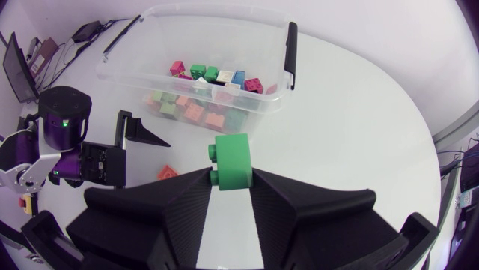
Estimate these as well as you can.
Does the green brick surpass 0.9 centimetres in width? Answer yes or no. Yes.
What distance is the green brick from the camera at in cm? Number only. 10.0
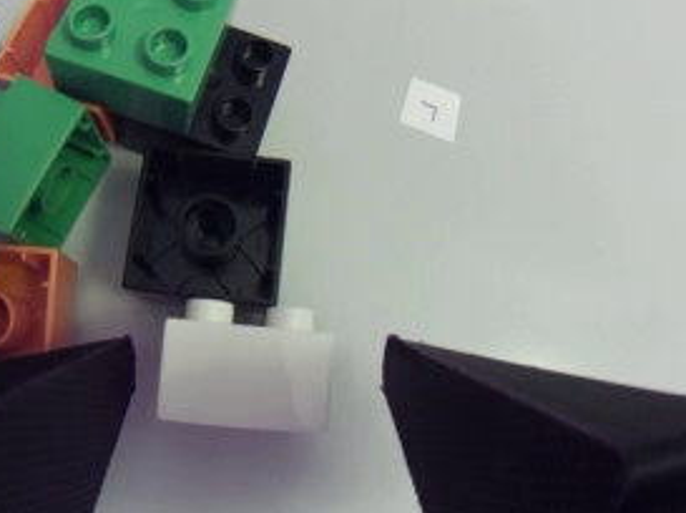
What distance is the loose white brick at 245,375 from the camera at in cm? Number only. 10.1
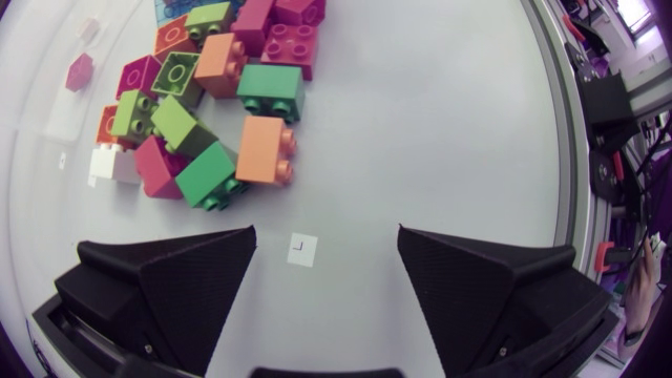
What distance is the orange brick at 264,148 from the camera at in cm? Number only. 10.8
